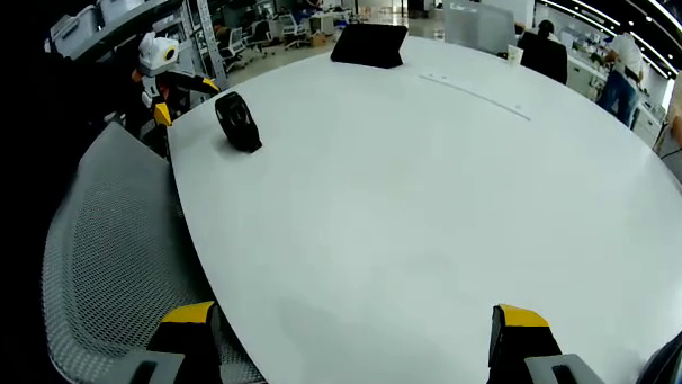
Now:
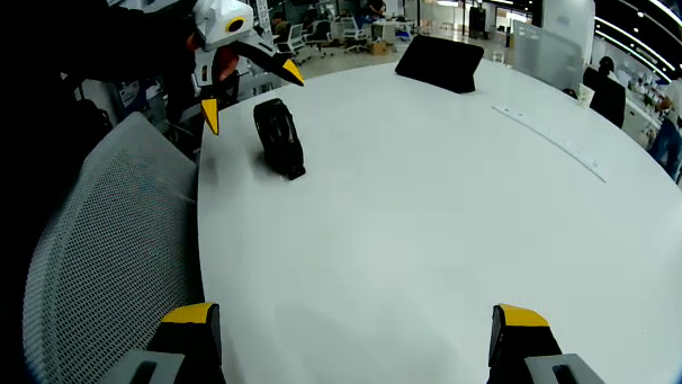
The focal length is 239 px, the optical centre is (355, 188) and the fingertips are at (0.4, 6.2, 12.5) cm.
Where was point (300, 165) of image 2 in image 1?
[257, 140]
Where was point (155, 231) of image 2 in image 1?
[148, 226]
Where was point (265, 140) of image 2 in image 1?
[226, 126]
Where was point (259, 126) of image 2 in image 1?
[220, 115]
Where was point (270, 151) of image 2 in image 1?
[232, 134]
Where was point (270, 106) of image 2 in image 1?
[227, 98]
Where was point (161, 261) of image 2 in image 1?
[160, 254]
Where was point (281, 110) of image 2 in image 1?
[238, 100]
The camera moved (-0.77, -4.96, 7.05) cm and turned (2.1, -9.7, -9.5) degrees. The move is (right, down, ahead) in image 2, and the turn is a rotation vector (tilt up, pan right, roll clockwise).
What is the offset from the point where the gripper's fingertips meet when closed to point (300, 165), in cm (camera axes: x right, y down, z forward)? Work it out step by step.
Same point in image 1: (257, 140)
Lens distortion: too large to triangulate
Estimated depth ≈ 29.9 cm
Right of the camera ≈ -7.2 cm
Down from the camera ≈ -3.0 cm
Offset = (right, down, depth) - fingertips = (-7.2, -3.0, 29.9) - (0.4, 6.2, 12.5) = (-7.6, -9.2, 17.4) cm
Is that point where the fingertips would close? no
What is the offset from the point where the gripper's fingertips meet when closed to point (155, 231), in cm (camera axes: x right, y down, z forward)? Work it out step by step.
Same point in image 1: (148, 226)
Lens distortion: too large to triangulate
Estimated depth ≈ 19.9 cm
Right of the camera ≈ -22.9 cm
Down from the camera ≈ 4.9 cm
Offset = (right, down, depth) - fingertips = (-22.9, 4.9, 19.9) - (0.4, 6.2, 12.5) = (-23.3, -1.3, 7.4) cm
Is that point where the fingertips would close? no
